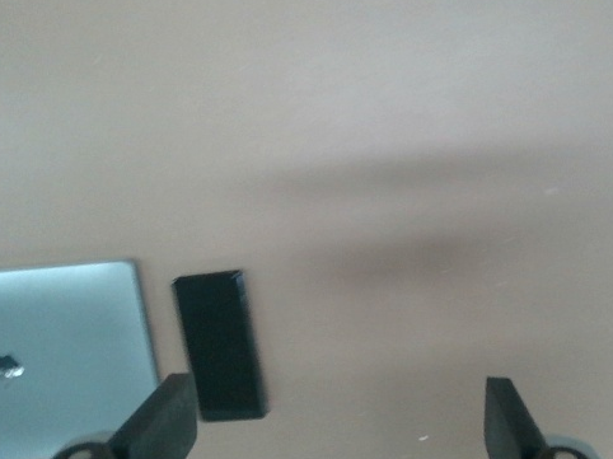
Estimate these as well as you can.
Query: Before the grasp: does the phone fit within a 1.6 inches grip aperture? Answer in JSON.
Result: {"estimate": false}
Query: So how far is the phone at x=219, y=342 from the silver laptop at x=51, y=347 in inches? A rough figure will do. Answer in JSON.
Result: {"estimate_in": 7}
